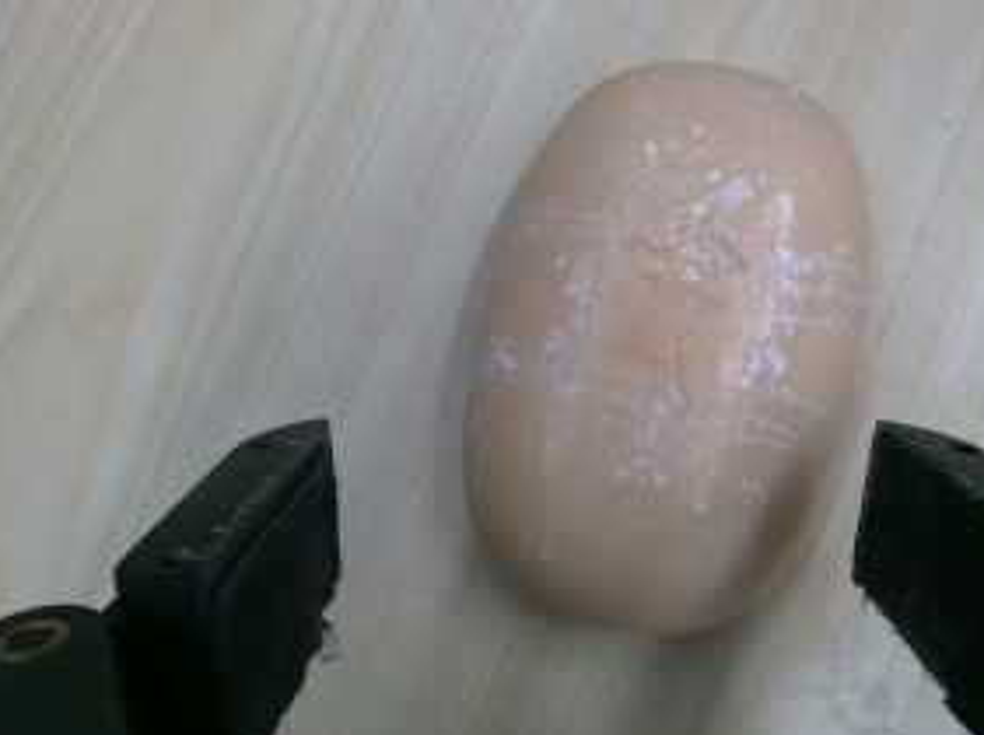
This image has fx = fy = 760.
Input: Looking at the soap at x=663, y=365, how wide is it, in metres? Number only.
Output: 0.056
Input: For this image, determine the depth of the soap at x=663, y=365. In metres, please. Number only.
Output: 0.110
